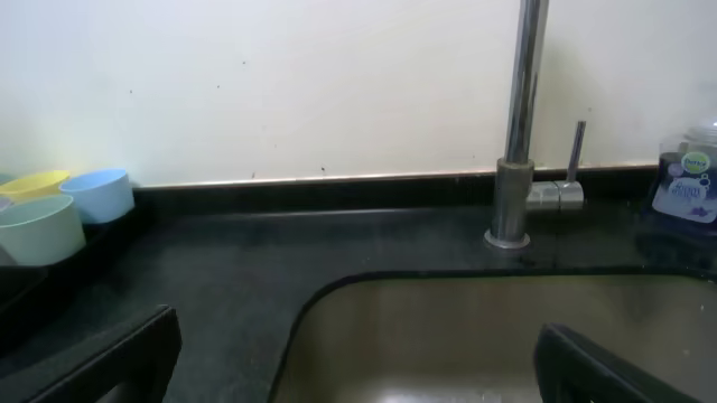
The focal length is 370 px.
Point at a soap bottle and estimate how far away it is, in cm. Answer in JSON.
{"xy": [689, 184], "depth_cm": 40.1}
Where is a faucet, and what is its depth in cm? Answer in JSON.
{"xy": [521, 133], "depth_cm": 37.6}
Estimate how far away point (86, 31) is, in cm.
45.4
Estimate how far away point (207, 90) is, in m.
0.475
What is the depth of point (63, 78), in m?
0.483
